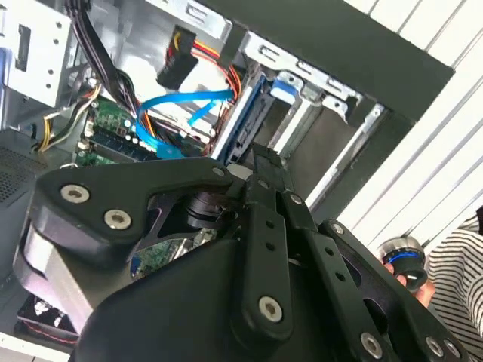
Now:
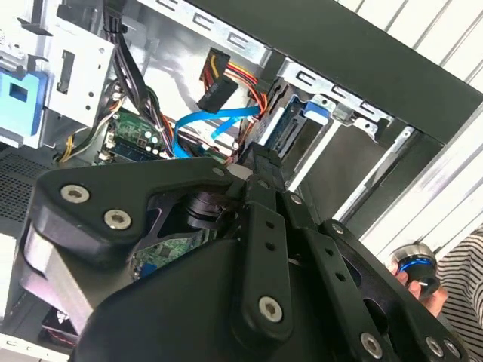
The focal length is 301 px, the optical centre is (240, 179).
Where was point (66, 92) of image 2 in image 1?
[24, 69]
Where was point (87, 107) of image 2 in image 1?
[48, 85]
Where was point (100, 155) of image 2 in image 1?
[79, 144]
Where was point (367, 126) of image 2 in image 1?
[336, 105]
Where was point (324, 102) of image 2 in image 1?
[291, 79]
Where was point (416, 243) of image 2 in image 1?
[405, 236]
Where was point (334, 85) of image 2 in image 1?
[298, 60]
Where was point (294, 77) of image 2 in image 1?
[257, 52]
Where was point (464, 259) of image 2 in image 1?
[456, 255]
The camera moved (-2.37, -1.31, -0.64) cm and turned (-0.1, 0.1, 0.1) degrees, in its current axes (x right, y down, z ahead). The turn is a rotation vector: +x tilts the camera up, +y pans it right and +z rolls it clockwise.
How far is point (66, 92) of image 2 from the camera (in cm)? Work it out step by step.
In image 1: (24, 69)
Lens distortion: small
Without the rotation = (24, 69) rotated by (0.1, -0.1, -0.1) degrees = (23, 69)
Shift in x = 23 − 66 = -43 px
Pixels from centre = 23 − 240 = -217 px
Depth = (focal length × move right − pixels from centre × move ahead) ÷ shift = (301 × (-2.37) − (-217) × (-0.64)) ÷ (-43) = (-713.37 − 138.88) ÷ (-43) = -852.25 ÷ (-43) = 19.8 cm
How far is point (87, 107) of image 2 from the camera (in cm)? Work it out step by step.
In image 1: (48, 85)
Lens distortion: small
Without the rotation = (48, 85) rotated by (0.1, -0.1, -0.1) degrees = (47, 85)
Shift in x = 47 − 87 = -40 px
Pixels from centre = 47 − 240 = -193 px
Depth = (focal length × move right − pixels from centre × move ahead) ÷ shift = (301 × (-2.37) − (-193) × (-0.64)) ÷ (-40) = (-713.37 − 123.52) ÷ (-40) = -836.89 ÷ (-40) = 20.9 cm
